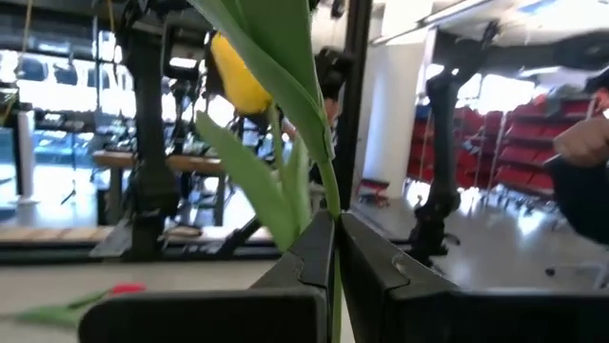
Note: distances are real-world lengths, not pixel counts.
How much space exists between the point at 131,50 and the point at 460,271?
9.423ft

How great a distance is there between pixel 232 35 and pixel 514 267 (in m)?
3.481

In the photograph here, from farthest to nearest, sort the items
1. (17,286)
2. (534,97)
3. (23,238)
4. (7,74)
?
(534,97)
(7,74)
(23,238)
(17,286)

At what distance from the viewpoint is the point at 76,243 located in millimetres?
565

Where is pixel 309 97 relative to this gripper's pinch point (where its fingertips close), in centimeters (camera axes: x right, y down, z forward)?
(-0.9, -4.3, -1.3)

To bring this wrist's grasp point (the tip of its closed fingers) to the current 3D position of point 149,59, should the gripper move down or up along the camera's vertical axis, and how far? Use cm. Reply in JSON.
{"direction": "up", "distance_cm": 20.9}

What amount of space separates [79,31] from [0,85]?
40.01 inches

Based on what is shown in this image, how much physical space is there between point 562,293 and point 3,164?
4.765 meters

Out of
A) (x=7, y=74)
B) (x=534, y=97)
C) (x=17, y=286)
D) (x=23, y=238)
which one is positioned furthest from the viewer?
(x=534, y=97)

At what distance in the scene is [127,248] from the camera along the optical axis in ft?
1.803

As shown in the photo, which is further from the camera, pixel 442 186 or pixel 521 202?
pixel 521 202

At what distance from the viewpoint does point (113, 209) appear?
1695mm

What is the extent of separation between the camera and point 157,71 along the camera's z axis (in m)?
0.517

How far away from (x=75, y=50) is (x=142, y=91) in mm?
4081

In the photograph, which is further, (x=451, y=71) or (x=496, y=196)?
(x=496, y=196)

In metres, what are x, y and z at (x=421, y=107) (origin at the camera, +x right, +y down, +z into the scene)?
(1.679, -0.990, 4.543)

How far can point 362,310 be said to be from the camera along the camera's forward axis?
7.5 cm

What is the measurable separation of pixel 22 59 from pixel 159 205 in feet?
13.992

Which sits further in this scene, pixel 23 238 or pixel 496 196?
pixel 496 196

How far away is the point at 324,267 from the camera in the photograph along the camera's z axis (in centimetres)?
6.7

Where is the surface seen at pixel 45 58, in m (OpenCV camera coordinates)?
(-2.955, -1.301, 3.433)

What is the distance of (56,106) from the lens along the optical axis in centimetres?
346.9

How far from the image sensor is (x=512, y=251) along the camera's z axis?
320.1 cm

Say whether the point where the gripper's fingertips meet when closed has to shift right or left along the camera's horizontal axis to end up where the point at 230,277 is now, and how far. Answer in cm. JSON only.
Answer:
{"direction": "left", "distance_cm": 14.5}

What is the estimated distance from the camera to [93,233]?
2.038 ft

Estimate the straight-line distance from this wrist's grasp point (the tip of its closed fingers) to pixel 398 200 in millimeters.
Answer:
4691

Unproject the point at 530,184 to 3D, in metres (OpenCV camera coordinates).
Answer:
(3.018, 0.137, 4.129)
